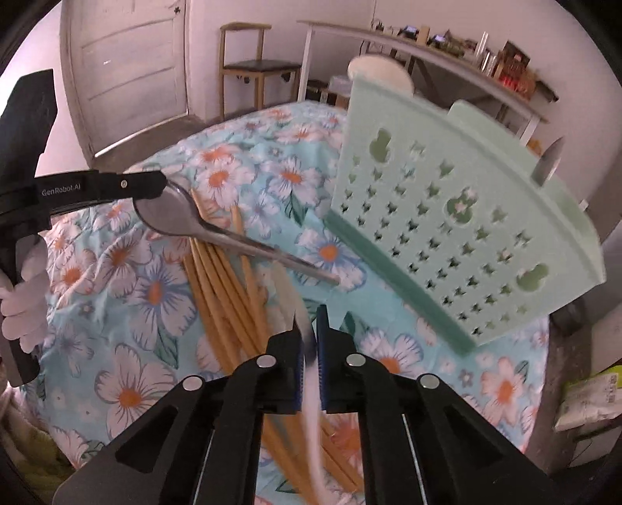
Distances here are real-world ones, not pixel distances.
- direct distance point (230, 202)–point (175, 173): 7.9 centimeters
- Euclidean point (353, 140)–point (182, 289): 15.6 centimeters
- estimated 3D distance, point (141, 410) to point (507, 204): 23.6 centimeters
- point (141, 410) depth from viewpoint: 10.0 centimeters
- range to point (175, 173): 21.0 centimeters
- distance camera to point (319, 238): 20.6 centimeters
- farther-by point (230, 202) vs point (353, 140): 5.9 centimeters
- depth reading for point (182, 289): 15.5 centimeters
